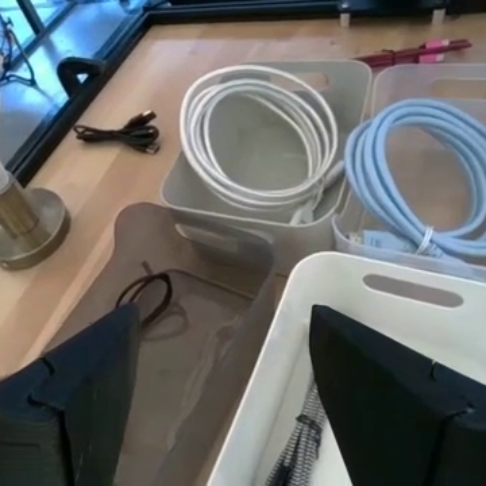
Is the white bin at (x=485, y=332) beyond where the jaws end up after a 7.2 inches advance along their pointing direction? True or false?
False.
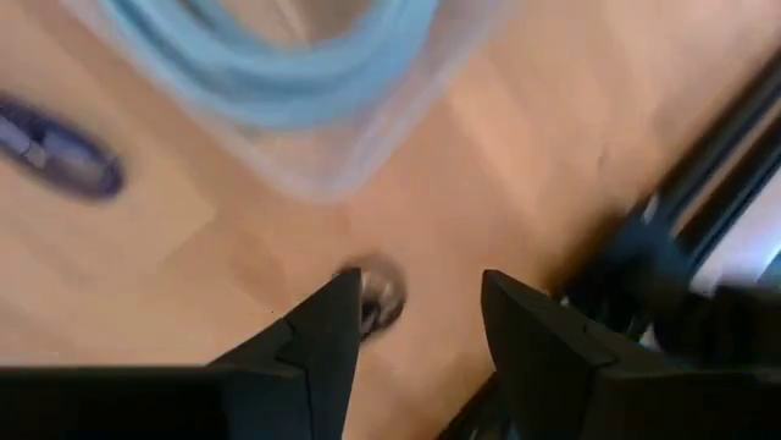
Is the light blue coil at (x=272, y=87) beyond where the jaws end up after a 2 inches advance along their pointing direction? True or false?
True.
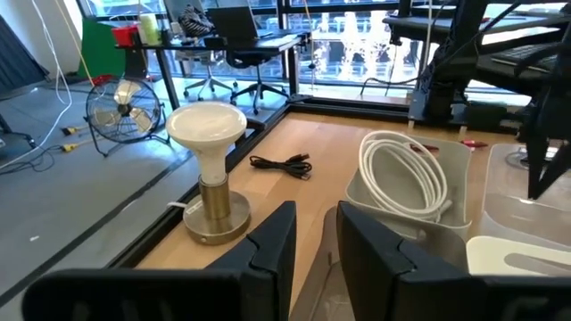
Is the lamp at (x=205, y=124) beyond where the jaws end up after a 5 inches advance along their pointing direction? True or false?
True.
